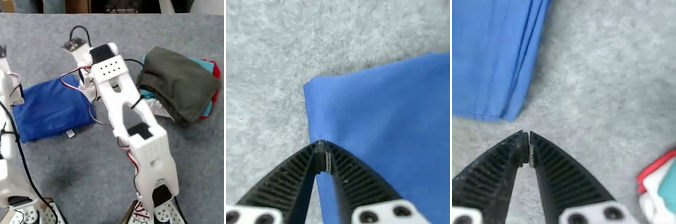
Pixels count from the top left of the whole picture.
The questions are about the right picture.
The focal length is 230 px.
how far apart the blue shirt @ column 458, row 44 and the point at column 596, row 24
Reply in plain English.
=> Approximately 3.8 inches.
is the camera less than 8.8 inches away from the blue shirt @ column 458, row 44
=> Yes
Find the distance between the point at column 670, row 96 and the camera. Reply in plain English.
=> 7.2 inches, roughly.
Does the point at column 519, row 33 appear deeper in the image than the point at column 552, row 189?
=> Yes
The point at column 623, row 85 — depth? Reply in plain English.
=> The camera is 7.0 inches from the point at column 623, row 85.
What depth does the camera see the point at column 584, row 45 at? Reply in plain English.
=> That's 6.4 inches.
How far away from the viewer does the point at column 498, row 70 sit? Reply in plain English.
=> Maybe 6.5 inches.
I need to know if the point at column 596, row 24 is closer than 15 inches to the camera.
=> Yes
